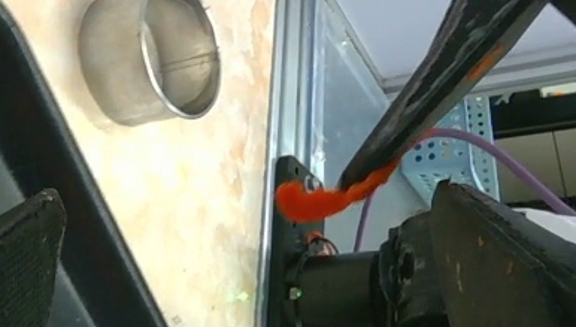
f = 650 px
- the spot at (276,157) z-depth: 18.4 inches
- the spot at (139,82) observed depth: 10.9 inches
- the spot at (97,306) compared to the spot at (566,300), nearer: The spot at (566,300)
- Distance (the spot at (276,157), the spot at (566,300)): 15.0 inches
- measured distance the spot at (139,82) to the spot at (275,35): 9.4 inches
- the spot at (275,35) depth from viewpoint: 19.7 inches
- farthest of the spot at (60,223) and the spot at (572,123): The spot at (572,123)
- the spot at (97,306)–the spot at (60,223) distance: 5.4 inches
